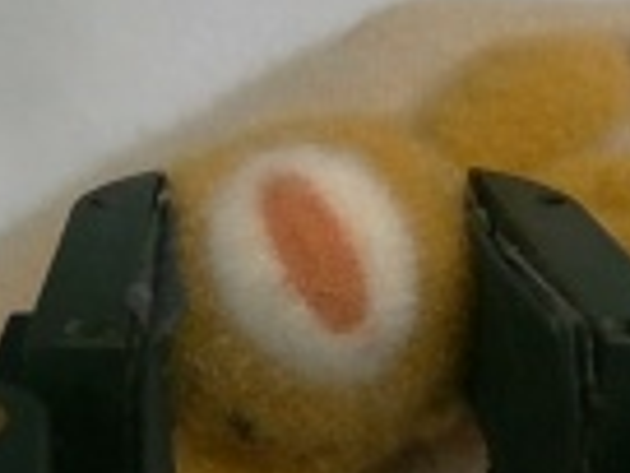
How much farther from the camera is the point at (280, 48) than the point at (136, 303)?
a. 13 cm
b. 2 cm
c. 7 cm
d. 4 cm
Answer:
a.
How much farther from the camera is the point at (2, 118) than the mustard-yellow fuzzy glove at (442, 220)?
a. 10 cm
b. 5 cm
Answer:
a.
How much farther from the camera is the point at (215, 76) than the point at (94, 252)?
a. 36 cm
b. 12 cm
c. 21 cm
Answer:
b.
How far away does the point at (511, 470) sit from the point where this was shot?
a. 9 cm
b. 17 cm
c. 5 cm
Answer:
a.
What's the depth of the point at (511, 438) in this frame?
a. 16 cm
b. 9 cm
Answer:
b.
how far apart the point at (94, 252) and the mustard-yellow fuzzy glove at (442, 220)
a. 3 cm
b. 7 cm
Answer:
a.
